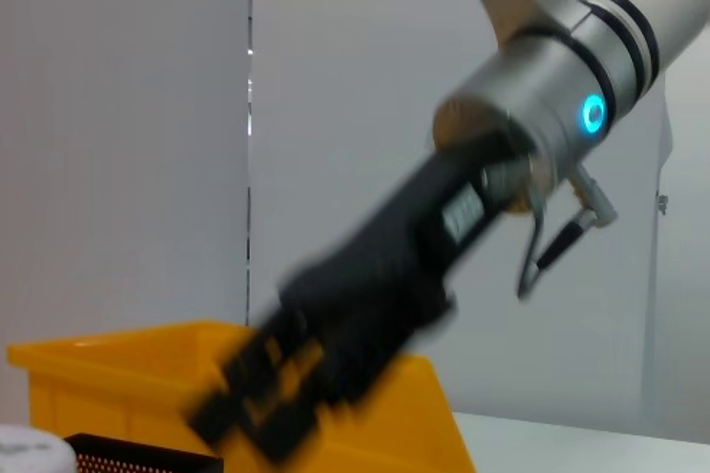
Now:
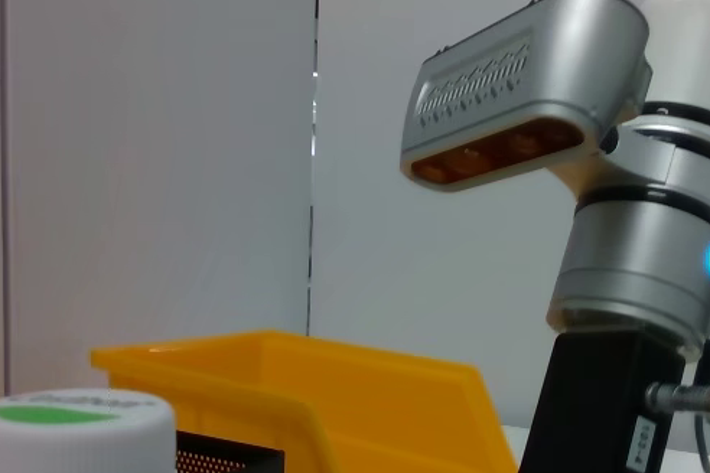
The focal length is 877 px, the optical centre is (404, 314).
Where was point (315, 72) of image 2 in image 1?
[250, 49]
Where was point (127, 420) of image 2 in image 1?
out of view
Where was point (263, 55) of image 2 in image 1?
[193, 28]
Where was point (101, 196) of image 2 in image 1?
[18, 179]
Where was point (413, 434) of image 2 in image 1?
[361, 429]
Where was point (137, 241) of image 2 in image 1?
[60, 227]
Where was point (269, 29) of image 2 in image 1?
[199, 0]
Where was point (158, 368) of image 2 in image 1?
[82, 366]
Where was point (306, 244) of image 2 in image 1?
[244, 228]
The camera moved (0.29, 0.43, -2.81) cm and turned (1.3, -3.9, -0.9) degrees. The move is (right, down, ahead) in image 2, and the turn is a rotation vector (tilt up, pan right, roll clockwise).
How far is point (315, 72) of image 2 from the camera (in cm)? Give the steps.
Same point in image 1: (250, 49)
Lens distortion: small
Without the rotation = (250, 49) rotated by (-1.3, 3.9, 0.9) degrees = (316, 71)
Disparity in x = 316 - 315 = 1 px, too small to triangulate
Estimated depth ≈ 90.3 cm
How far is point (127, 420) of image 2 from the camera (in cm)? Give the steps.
Same point in image 1: out of view, so can't triangulate
Estimated depth ≈ 13.6 cm
